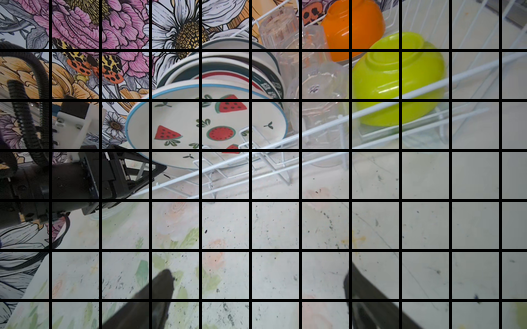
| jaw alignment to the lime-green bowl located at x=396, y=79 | Right 15.7 cm, up 8.3 cm |
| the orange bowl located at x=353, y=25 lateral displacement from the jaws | Right 15.9 cm |
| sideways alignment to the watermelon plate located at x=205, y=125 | Left 6.7 cm |
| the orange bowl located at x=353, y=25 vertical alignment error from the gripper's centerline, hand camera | Up 15.5 cm |
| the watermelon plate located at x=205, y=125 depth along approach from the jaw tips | 18.5 cm |
